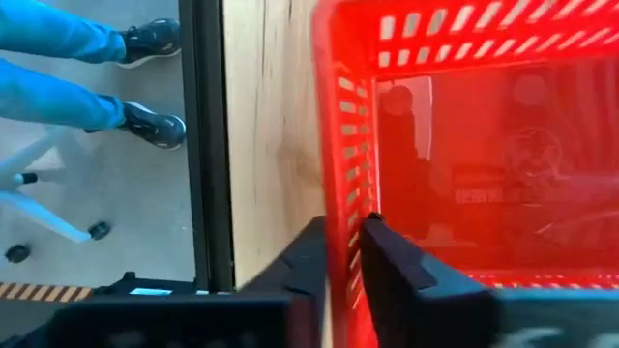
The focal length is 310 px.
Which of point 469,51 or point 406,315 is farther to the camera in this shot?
point 469,51

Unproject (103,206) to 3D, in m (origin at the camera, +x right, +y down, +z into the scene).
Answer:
(-0.691, 0.101, 1.022)

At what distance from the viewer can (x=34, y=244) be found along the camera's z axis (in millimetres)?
1068

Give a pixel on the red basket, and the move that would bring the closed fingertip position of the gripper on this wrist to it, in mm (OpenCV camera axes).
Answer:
(502, 145), offset (66, -31, 18)

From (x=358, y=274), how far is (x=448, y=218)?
0.195ft

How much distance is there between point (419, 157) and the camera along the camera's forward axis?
0.132 m

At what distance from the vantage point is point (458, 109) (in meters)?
0.128

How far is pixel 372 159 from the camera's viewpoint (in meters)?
0.129

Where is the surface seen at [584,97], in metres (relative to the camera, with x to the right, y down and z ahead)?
(0.104, -0.030, 0.121)

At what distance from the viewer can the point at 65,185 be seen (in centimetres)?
103.2

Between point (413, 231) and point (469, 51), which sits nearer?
point (469, 51)

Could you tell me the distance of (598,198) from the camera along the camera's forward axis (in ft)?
0.408

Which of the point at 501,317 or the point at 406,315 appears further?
the point at 406,315

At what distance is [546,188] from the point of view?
12.7 centimetres

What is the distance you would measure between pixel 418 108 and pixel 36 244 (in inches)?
54.86

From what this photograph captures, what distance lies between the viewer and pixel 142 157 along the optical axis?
0.983m

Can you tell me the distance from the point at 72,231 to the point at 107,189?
15.7cm

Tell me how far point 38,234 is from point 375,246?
4.535ft
